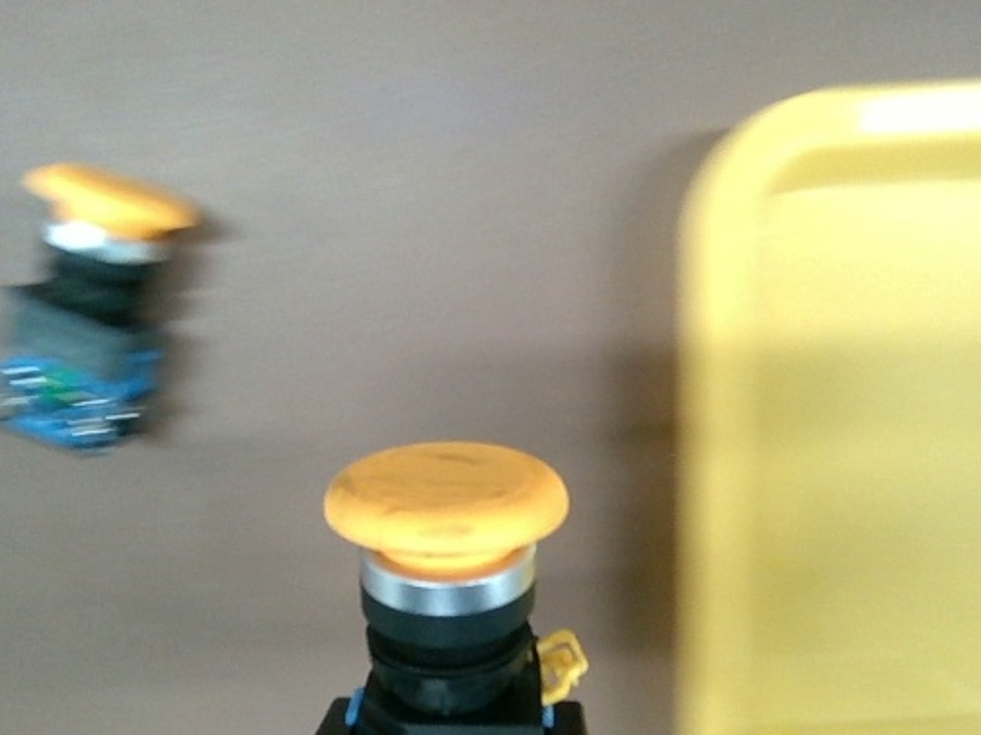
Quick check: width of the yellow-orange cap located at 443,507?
0.040 m
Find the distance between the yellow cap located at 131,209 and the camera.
0.208 m
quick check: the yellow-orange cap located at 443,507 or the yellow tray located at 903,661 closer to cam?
The yellow-orange cap
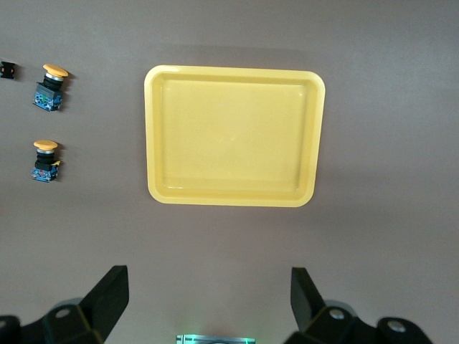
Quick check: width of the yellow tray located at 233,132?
0.332 m
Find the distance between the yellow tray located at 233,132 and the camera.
0.557 m
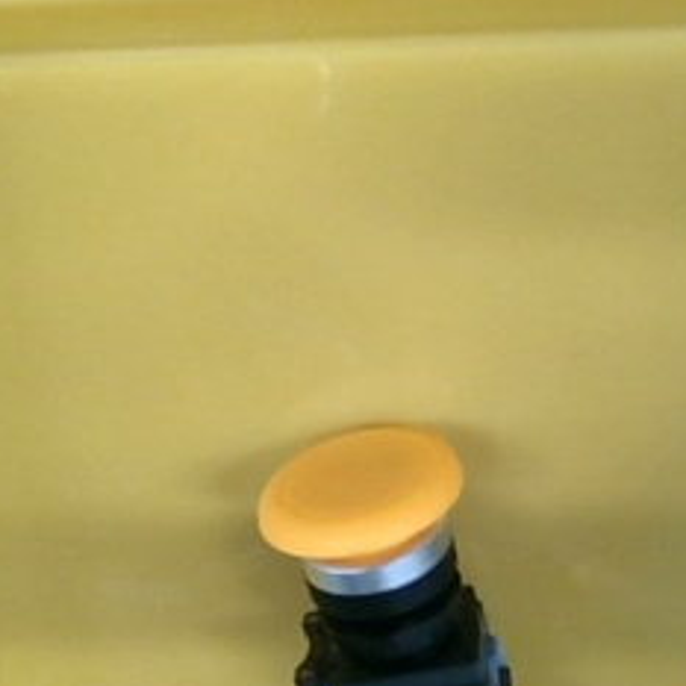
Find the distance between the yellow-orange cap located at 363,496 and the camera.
0.210 m
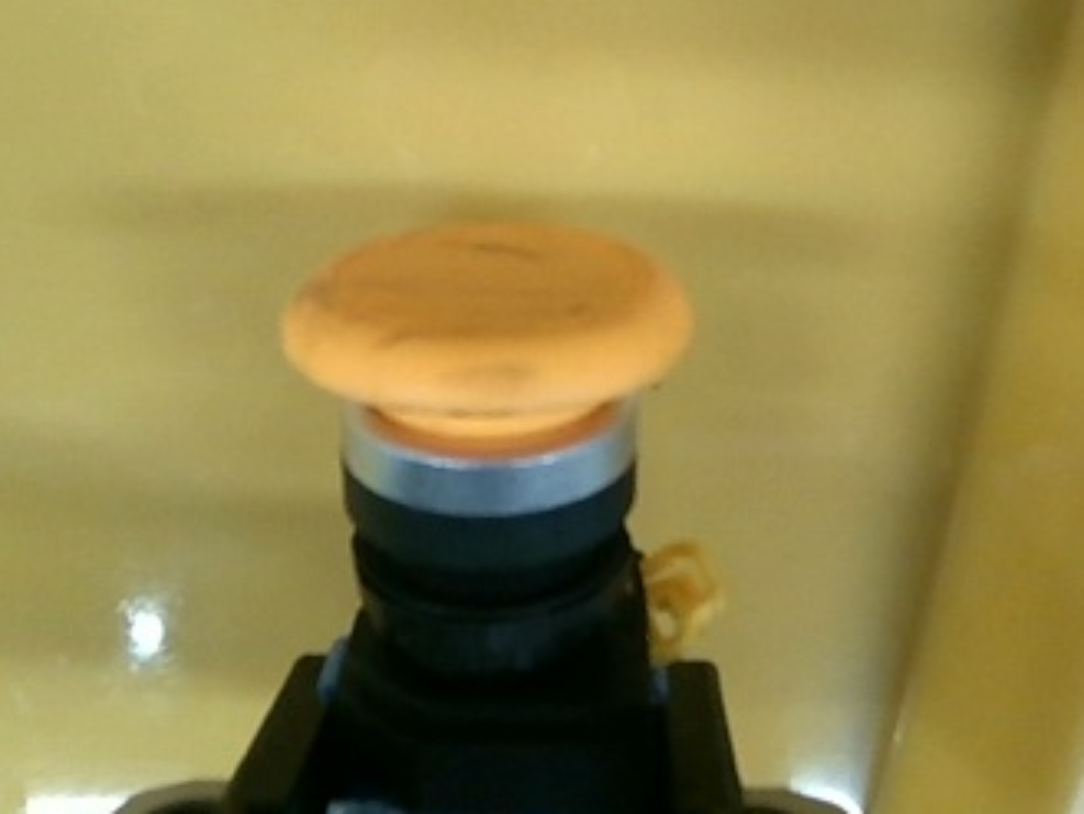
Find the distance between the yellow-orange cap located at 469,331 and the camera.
0.119 m
